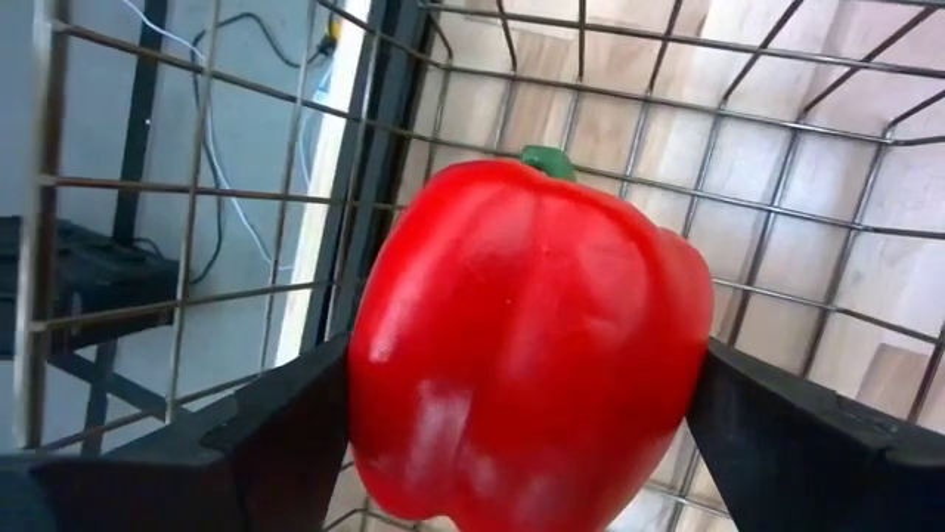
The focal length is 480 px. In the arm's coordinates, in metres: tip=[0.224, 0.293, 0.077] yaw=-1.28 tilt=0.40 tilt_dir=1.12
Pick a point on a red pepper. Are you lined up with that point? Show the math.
Red pepper: pixel (526, 348)
Spot straight below the gripper: (520, 354)
Error right in the picture ≈ 0.006 m
Error up in the picture ≈ 0.007 m
Picture right, in the arm's axes = (cos(yaw), sin(yaw)) = (cos(-1.28), sin(-1.28)) = (0.287, -0.958)
Picture up, in the arm's axes = (-sin(yaw), cos(yaw)) = (0.958, 0.287)
Move = error right × picture right + error up × picture up = 0.006 × (0.287, -0.958) + 0.007 × (0.958, 0.287) = (0.008, -0.004) m
Goal = tip + move = (0.224, 0.293) + (0.008, -0.004) = (0.232, 0.289) m
Length of the move = √(0.008² + (-0.004)²) = 0.009 m
Lined up (within 0.02 m)? 0.009 < 0.02, so yes
